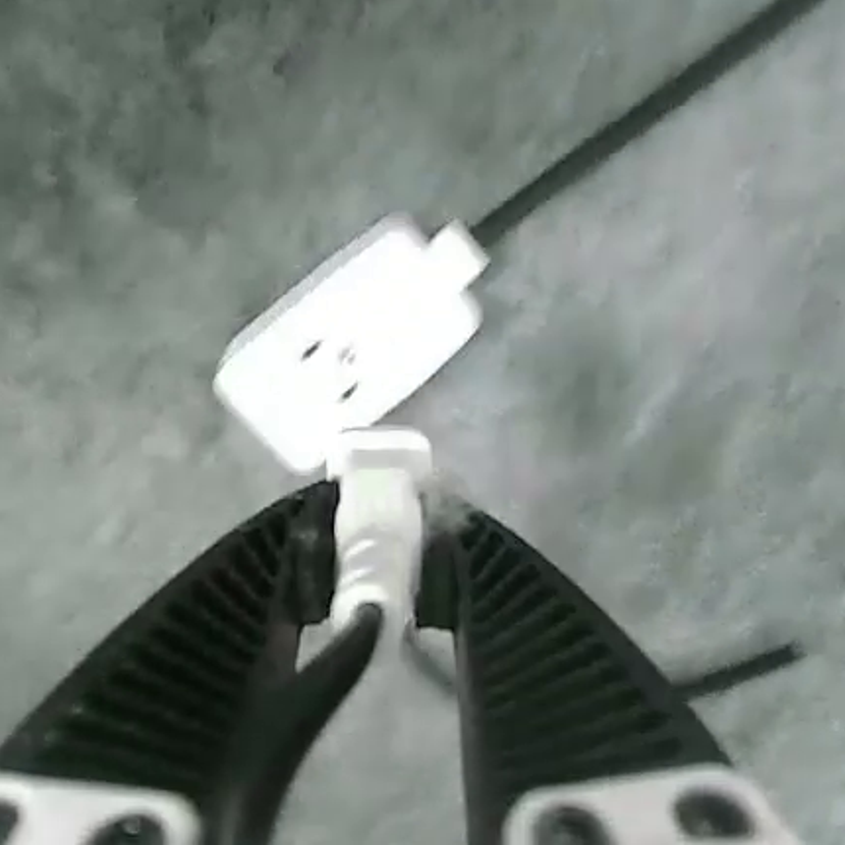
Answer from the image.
- Locate a white two-prong plug and estimate the distance from the camera (inches). Write "None" for anything that's not in the picture.
- (378,470), 5.1 inches
- Locate a white outlet socket and estimate the distance from the camera (inches). Write "None" for anything that's not in the picture.
- (350,342), 7.6 inches
